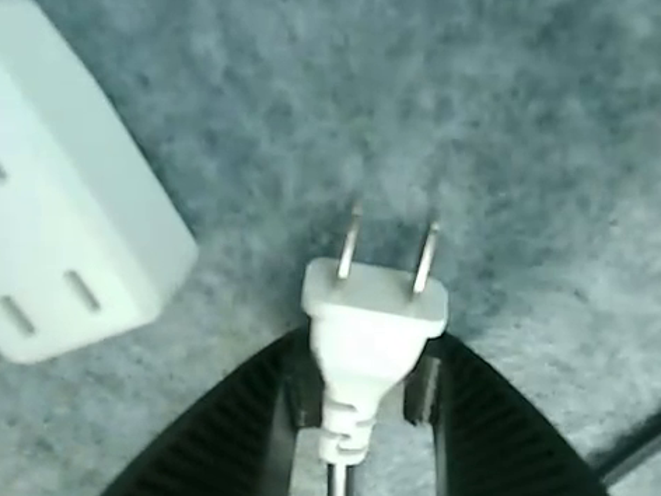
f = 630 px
How far away does the spot at (290, 173) sit from the point where this was shot? Tell me briefly.
=> 100 mm, roughly.
How much farther off is the spot at (185, 208) than the spot at (591, 49)? Tell me briefly.
=> 23 mm behind.
Please estimate how far the spot at (290, 173) lies from the spot at (65, 107). Tell me briefly.
=> Straight line: 32 mm.
How far is the spot at (185, 208) to the spot at (395, 114)? Answer in a sentence.
=> My estimate is 38 mm.
Need depth of the spot at (395, 114) from the camera. Tell me briefly.
=> Maybe 92 mm.
Estimate how far from the lens the spot at (65, 107) is. Tell me briefly.
=> Around 88 mm.
What distance is the spot at (369, 391) from the camera at? Tell me briefly.
=> 101 mm from the camera.
